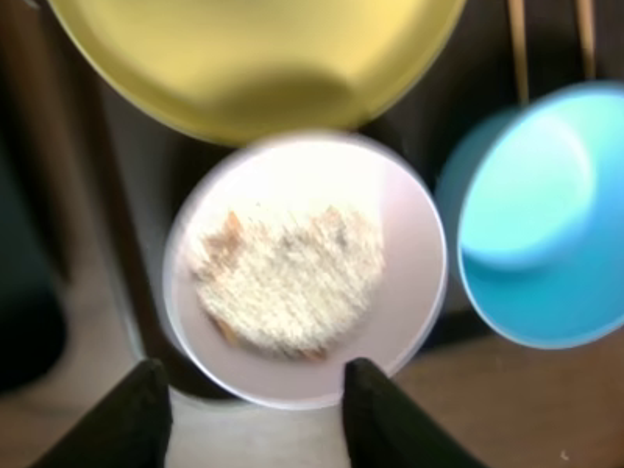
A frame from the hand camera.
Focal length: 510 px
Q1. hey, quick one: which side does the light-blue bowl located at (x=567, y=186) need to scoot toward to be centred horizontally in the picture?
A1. left

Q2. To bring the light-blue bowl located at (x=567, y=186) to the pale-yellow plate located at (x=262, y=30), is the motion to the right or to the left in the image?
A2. left

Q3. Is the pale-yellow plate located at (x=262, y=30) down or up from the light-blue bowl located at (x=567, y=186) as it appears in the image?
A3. up

